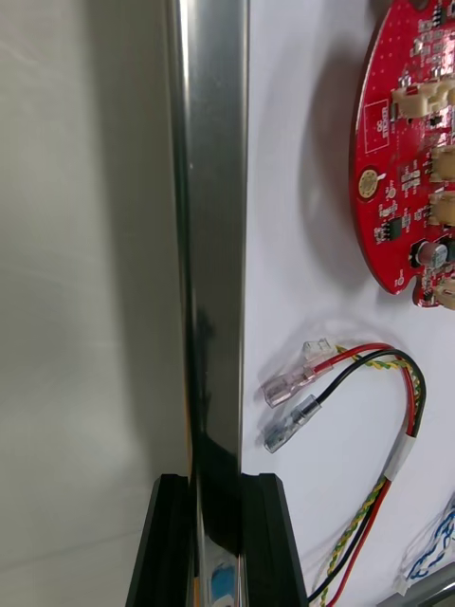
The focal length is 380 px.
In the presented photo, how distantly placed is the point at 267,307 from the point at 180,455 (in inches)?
2.25

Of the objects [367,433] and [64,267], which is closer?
[64,267]

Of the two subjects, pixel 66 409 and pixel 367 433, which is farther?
pixel 367 433

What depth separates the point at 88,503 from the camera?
11.9cm

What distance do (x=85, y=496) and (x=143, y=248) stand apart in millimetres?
82

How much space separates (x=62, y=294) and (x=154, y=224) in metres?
0.03

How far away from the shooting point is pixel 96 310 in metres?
0.10

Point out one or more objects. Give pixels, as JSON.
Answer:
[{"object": "circuit board", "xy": [411, 142]}, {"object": "metal tray", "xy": [214, 191]}]

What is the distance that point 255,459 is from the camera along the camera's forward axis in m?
0.14

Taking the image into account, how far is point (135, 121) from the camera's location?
0.08m

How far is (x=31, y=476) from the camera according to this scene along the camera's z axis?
0.352 ft

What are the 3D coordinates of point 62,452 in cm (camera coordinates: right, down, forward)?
(-4.6, 4.3, 10.8)

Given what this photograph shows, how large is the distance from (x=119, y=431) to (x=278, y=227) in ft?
0.25

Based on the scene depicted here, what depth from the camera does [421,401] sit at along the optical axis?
0.16 m

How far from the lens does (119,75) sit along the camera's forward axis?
77mm

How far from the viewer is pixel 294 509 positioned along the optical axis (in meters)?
0.16

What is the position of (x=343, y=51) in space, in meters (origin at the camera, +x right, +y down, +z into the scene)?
(0.031, -0.063, 0.093)

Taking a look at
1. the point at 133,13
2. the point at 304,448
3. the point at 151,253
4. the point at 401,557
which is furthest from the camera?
the point at 401,557
